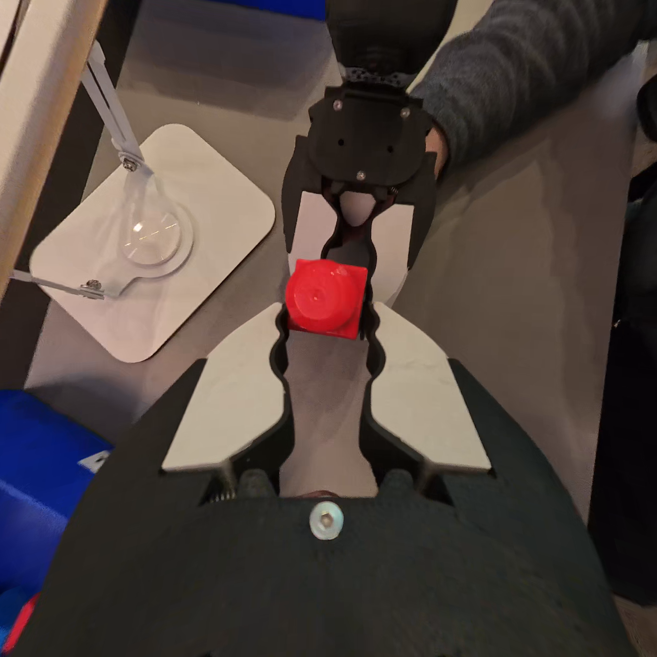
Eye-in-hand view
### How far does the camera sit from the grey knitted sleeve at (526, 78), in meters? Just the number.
0.234

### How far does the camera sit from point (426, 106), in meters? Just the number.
0.221

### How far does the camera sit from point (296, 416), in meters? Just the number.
0.276

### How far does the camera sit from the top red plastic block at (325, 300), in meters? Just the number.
0.098

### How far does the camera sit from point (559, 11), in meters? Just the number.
0.219

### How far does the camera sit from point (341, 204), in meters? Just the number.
0.198

